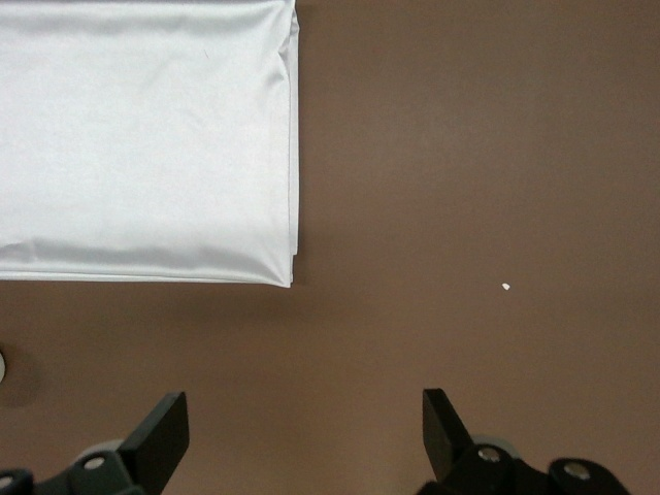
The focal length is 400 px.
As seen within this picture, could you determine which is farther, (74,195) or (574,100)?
(74,195)

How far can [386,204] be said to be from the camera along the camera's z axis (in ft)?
1.695

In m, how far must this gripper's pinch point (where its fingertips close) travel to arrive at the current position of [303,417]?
0.448

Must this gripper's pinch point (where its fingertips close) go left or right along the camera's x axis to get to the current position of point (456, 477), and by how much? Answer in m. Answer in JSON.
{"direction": "right", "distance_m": 0.040}

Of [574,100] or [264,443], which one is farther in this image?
[264,443]

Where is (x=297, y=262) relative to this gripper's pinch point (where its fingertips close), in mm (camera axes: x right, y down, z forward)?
(-36, -42, 370)

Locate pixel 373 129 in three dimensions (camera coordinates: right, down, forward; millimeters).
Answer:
(52, -151, 501)

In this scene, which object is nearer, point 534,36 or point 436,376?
point 534,36

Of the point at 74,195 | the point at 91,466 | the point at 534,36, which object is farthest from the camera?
the point at 74,195

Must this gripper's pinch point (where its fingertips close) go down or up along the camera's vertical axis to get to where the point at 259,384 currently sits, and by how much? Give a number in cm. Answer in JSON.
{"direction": "down", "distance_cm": 13.2}

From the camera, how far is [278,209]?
512 millimetres

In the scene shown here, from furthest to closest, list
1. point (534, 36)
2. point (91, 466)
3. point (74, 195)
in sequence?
point (74, 195), point (534, 36), point (91, 466)

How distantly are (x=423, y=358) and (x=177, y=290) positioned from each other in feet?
1.150

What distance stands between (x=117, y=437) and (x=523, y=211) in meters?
0.660

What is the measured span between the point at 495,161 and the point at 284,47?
0.296 meters

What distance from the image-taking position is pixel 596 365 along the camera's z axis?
54.3 centimetres

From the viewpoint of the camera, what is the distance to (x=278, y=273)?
51.5 cm

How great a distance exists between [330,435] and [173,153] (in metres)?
0.446

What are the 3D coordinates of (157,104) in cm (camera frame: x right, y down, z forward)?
(-22.1, -18.2, 50.0)

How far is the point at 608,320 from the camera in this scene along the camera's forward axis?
53.2 centimetres

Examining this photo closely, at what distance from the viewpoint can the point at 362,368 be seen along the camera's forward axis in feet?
1.824

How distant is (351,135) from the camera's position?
50.4 cm

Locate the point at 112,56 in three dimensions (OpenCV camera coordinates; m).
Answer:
(-0.273, -0.240, 0.492)

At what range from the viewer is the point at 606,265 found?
1.705ft

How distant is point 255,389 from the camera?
0.567 meters

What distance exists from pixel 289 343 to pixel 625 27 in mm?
575

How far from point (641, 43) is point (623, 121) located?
0.089 metres
